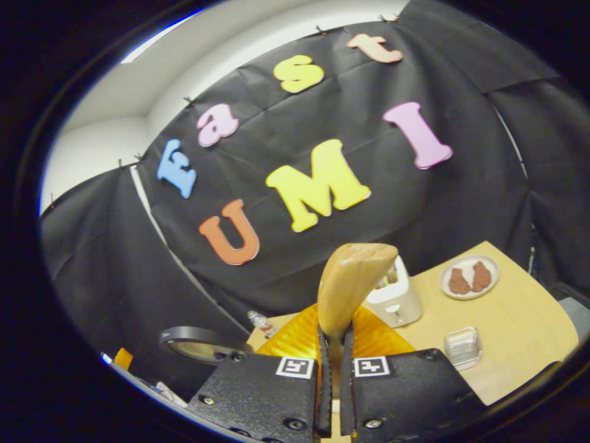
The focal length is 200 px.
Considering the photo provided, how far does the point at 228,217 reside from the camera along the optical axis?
2.945 ft

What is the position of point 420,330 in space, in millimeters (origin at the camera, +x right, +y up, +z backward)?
(324, -343, -376)

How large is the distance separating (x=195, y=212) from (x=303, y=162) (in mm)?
601

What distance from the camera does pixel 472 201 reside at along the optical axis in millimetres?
553

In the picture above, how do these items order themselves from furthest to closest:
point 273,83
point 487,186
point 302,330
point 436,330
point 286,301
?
point 286,301 → point 273,83 → point 487,186 → point 436,330 → point 302,330

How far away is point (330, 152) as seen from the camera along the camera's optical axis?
2.376 feet

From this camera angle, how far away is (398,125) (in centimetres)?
60.2

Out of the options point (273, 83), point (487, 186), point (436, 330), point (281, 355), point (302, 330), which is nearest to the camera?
point (281, 355)

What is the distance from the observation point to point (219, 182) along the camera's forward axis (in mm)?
872

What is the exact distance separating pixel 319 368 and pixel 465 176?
864 mm

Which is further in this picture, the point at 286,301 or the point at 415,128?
the point at 286,301

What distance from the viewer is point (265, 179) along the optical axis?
2.695 feet

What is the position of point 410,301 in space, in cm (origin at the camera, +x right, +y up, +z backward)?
(28.2, -23.3, -39.6)

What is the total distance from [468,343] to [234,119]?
122.2cm

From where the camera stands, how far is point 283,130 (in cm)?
74.9

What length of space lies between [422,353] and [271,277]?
35.34 inches

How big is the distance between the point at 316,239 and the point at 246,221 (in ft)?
1.070

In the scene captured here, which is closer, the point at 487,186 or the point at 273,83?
the point at 487,186

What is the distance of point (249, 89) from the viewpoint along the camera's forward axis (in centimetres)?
73.2

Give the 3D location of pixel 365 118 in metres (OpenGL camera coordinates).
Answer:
(0.256, 0.466, -0.642)

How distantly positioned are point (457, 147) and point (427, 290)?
2.110 feet

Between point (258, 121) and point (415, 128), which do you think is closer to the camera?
point (415, 128)

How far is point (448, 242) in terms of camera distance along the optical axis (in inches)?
24.68
